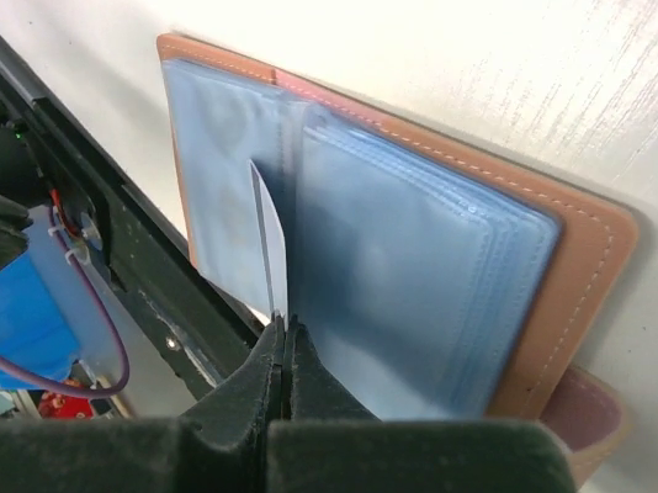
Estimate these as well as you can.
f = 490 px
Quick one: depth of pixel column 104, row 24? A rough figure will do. 21 cm.
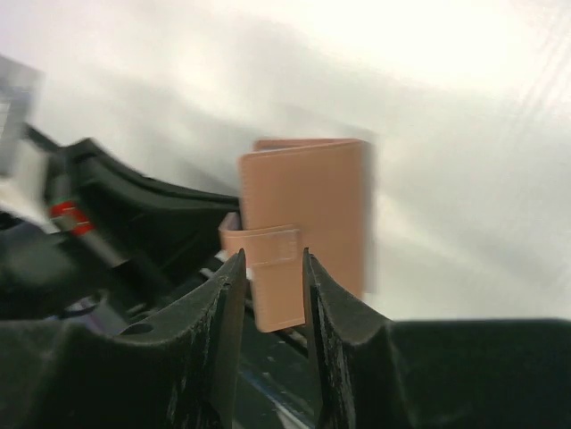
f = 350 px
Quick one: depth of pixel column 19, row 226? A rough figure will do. 19 cm.
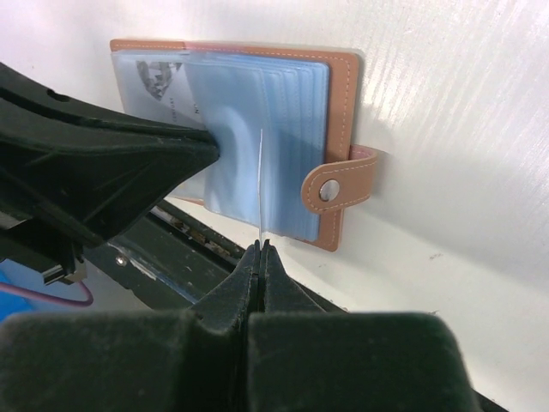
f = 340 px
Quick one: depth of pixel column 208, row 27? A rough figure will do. 17 cm.
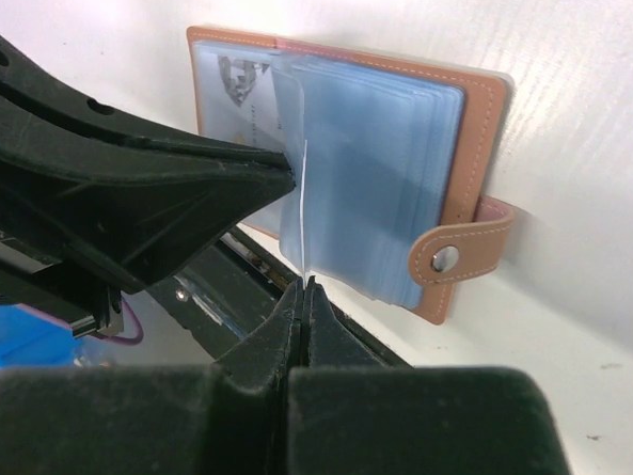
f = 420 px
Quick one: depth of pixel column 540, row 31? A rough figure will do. 12 cm.
